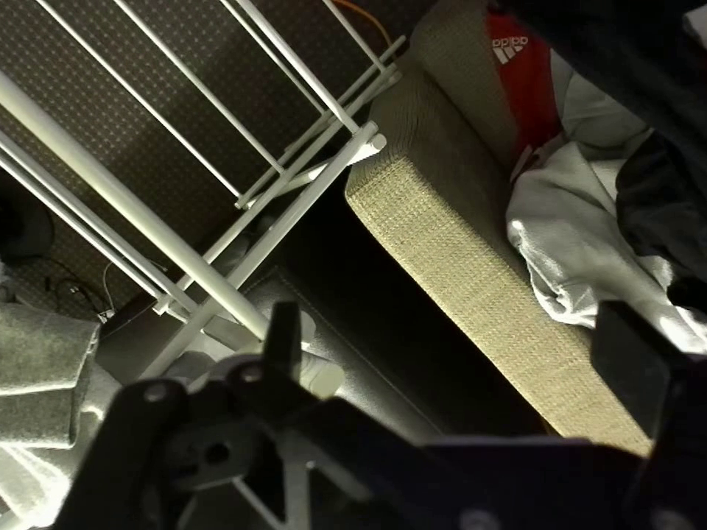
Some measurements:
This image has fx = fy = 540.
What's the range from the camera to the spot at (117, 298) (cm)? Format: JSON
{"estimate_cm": 153.2}

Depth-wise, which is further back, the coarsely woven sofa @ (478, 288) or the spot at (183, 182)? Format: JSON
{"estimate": "spot at (183, 182)"}

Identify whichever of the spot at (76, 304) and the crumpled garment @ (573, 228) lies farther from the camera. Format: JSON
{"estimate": "spot at (76, 304)"}

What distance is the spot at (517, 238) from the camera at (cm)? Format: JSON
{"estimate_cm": 62.1}

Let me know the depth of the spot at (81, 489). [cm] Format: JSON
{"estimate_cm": 8.3}

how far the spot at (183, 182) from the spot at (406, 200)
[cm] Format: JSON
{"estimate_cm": 90.4}

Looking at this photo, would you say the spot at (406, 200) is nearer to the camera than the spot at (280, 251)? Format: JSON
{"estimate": true}

